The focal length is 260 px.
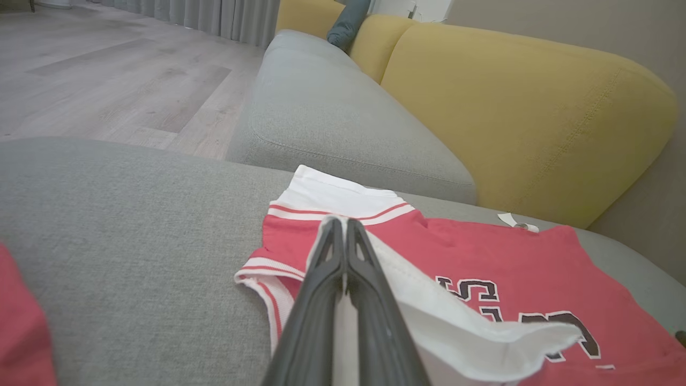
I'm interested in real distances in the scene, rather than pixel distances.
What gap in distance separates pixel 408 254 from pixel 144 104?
1.383 m

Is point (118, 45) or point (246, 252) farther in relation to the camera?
point (118, 45)

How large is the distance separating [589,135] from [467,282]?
1.649 feet

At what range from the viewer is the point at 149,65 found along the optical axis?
5.048ft

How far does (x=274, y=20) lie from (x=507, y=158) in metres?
3.398

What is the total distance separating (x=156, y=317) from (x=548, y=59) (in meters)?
0.813

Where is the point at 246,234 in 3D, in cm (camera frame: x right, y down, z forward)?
(-7.7, 2.4, 21.0)

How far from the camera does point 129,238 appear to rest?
0.581ft

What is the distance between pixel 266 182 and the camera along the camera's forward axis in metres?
0.290

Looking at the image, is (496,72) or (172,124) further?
(172,124)

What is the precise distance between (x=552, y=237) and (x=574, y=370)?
8.93 inches

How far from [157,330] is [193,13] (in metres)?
3.826

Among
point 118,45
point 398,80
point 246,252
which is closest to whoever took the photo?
point 246,252

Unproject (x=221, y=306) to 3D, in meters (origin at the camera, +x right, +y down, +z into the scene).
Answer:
(-0.073, 0.062, 0.157)

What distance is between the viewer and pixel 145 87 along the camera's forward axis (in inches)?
50.07

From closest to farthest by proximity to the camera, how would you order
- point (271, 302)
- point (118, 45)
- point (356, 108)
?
point (271, 302)
point (356, 108)
point (118, 45)

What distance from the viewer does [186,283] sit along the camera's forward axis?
0.162 metres

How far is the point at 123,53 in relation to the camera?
1576mm

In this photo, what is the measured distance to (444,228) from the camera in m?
0.301

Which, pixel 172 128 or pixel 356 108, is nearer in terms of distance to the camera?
pixel 356 108

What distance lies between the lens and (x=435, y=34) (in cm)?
102.5

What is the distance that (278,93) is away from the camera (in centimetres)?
63.8

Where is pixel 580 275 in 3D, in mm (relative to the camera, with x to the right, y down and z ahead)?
(284, 85, 301)
